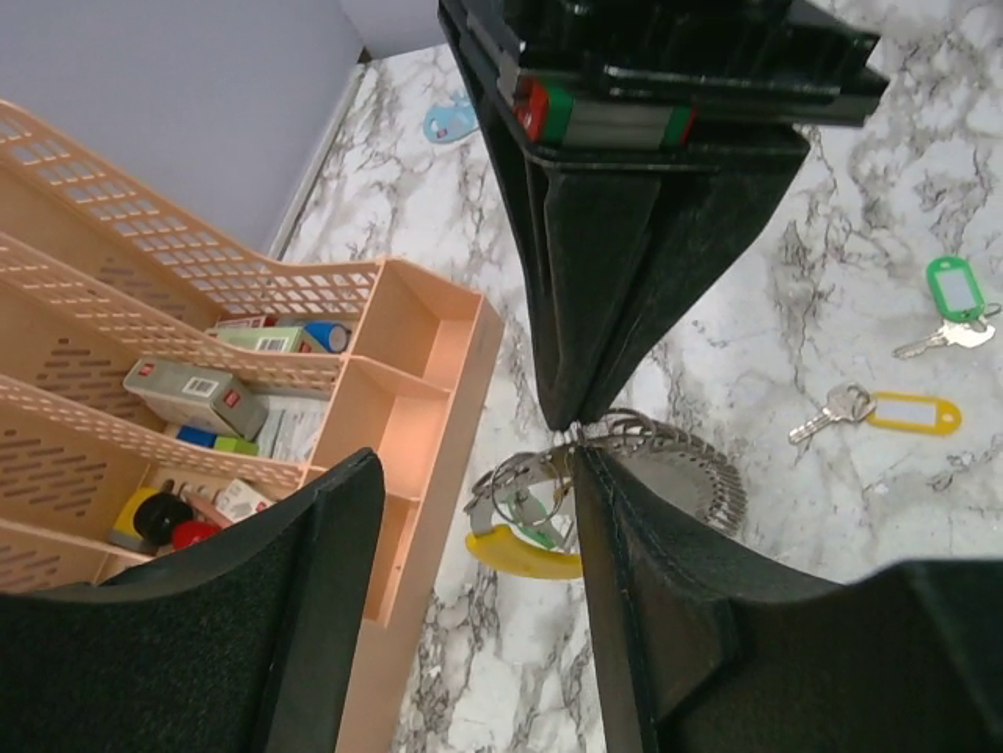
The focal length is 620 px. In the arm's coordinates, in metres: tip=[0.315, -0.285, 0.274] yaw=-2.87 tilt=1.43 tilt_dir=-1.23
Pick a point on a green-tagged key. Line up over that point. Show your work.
Green-tagged key: pixel (959, 298)
Spot straight below the gripper: (669, 629)
Error right in the picture ≈ 0.200 m
Error up in the picture ≈ 0.172 m
Picture right, in the arm's axes = (cos(yaw), sin(yaw)) = (cos(-2.87), sin(-2.87)) = (-0.963, -0.268)
Picture up, in the arm's axes = (-sin(yaw), cos(yaw)) = (0.268, -0.963)
Move = error right × picture right + error up × picture up = 0.200 × (-0.963, -0.268) + 0.172 × (0.268, -0.963) = (-0.147, -0.219) m
New position = tip + move = (0.315, -0.285) + (-0.147, -0.219) = (0.168, -0.504) m
Distance to move = √((-0.147)² + (-0.219)²) = 0.264 m
Already lined up (within 0.02 m)? 0.264 ≥ 0.02, so no
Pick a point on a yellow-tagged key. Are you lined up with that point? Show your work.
Yellow-tagged key: pixel (900, 411)
Spot straight below the gripper: (669, 629)
Error right in the picture ≈ 0.150 m
Error up in the picture ≈ 0.108 m
Picture right, in the arm's axes = (cos(yaw), sin(yaw)) = (cos(-2.87), sin(-2.87)) = (-0.963, -0.268)
Picture up, in the arm's axes = (-sin(yaw), cos(yaw)) = (0.268, -0.963)
Move = error right × picture right + error up × picture up = 0.150 × (-0.963, -0.268) + 0.108 × (0.268, -0.963) = (-0.116, -0.144) m
New position = tip + move = (0.315, -0.285) + (-0.116, -0.144) = (0.199, -0.429) m
Distance to move = √((-0.116)² + (-0.144)²) = 0.185 m
Lined up (within 0.02 m)? 0.185 ≥ 0.02, so no
